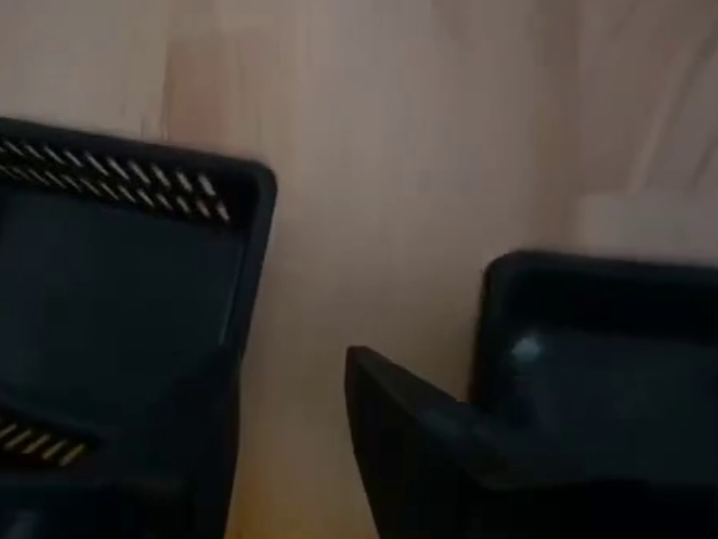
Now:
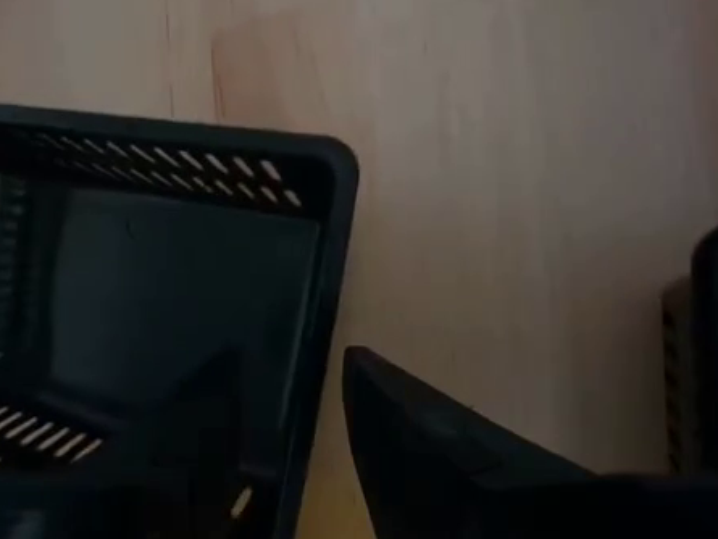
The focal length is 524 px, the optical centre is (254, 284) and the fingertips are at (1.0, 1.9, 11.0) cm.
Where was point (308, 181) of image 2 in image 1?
[237, 197]
